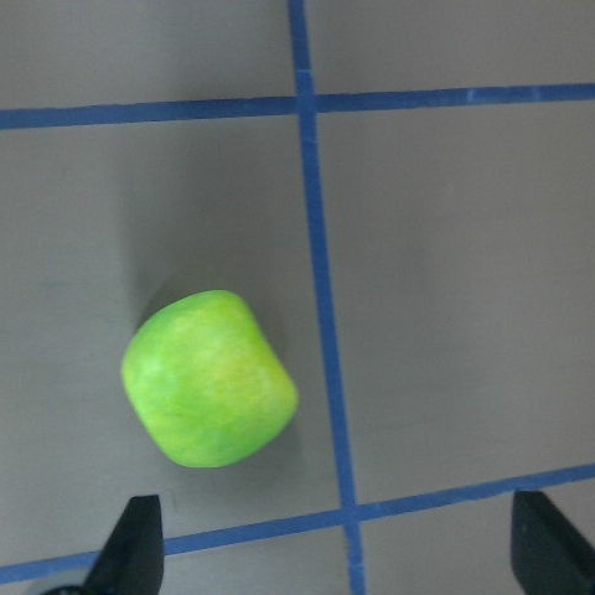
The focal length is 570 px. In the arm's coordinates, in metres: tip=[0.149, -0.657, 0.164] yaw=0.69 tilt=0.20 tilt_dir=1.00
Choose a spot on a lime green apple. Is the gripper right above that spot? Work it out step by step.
Lime green apple: at (212, 393)
Spot straight below the gripper: (275, 417)
Gap right in the image ≈ -0.028 m
Gap up in the image ≈ 0.014 m
Image right, in the arm's axes = (cos(yaw), sin(yaw)) = (cos(0.69), sin(0.69)) = (0.771, 0.637)
Image up, in the arm's axes = (-sin(yaw), cos(yaw)) = (-0.637, 0.771)
Move = gap right × image right + gap up × image up = -0.028 × (0.771, 0.637) + 0.014 × (-0.637, 0.771) = (-0.031, -0.007) m
Target = tip + move = (0.149, -0.657) + (-0.031, -0.007) = (0.118, -0.664) m
Length of the move = √((-0.031)² + (-0.007)²) = 0.032 m
Lined up (within 0.02 m)? 0.032 ≥ 0.02, so no
